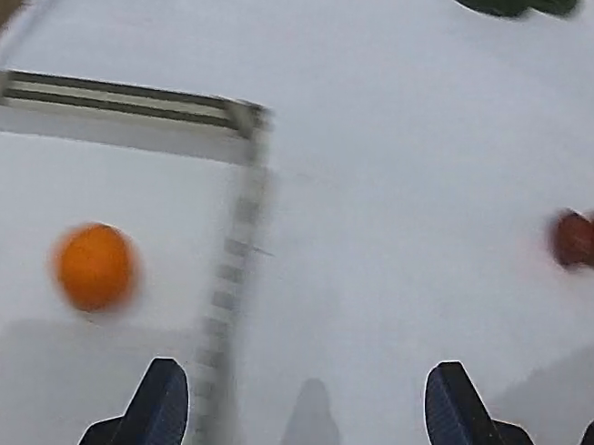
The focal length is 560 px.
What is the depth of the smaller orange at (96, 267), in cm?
20.0
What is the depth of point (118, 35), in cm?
30.7
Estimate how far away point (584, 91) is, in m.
0.340
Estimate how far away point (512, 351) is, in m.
0.220
